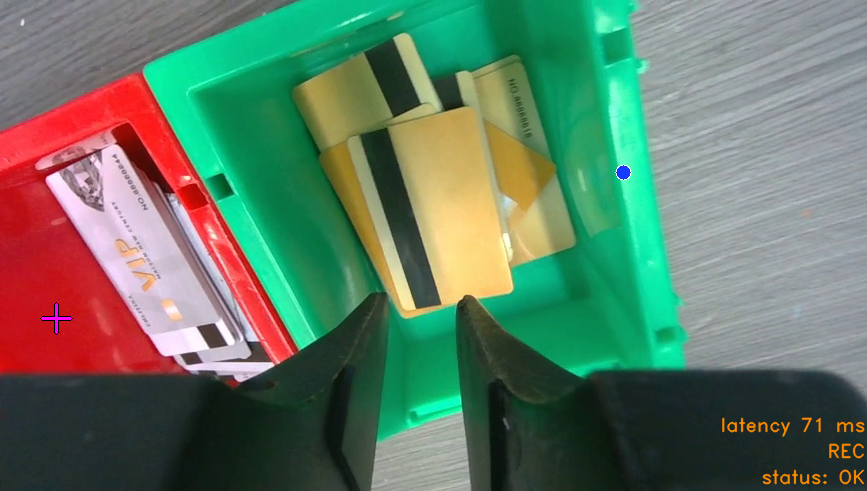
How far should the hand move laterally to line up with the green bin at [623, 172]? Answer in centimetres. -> right 5.6 cm
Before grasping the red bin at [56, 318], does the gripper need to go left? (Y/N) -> Y
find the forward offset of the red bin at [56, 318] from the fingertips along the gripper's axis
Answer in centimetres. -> about 1.5 cm
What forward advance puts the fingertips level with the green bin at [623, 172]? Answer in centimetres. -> about 1.0 cm
